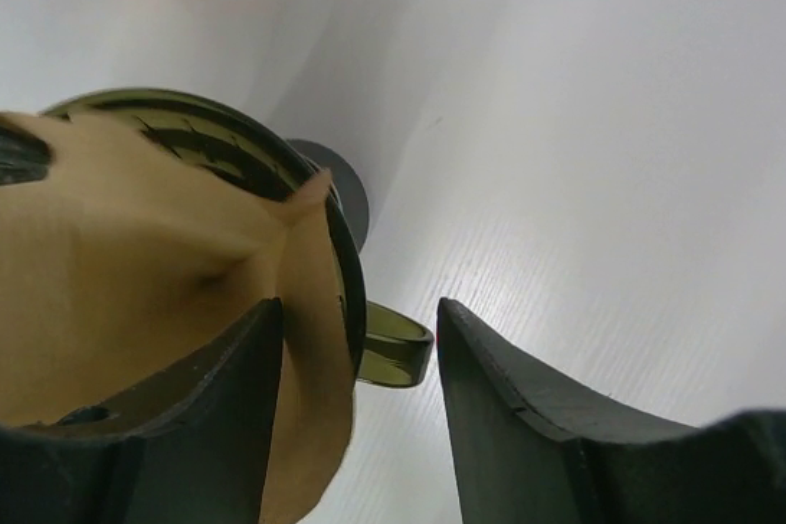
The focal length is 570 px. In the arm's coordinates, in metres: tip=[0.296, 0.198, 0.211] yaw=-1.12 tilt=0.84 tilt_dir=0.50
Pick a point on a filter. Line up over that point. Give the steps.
Filter: pixel (111, 258)
Where the gripper would land: (357, 310)
Gap right in the image ≈ -0.062 m
Gap up in the image ≈ 0.014 m
Image right, in the arm's axes = (cos(yaw), sin(yaw)) = (cos(-1.12), sin(-1.12)) = (0.436, -0.900)
Image up, in the arm's axes = (-sin(yaw), cos(yaw)) = (0.900, 0.436)
Move = gap right * image right + gap up * image up = -0.062 * (0.436, -0.900) + 0.014 * (0.900, 0.436) = (-0.014, 0.062) m
New position = tip + move = (0.296, 0.198) + (-0.014, 0.062) = (0.282, 0.260) m
Length of the move = sqrt((-0.014)^2 + 0.062^2) = 0.064 m
Lined up already (within 0.02 m)? 0.064 >= 0.02, so no
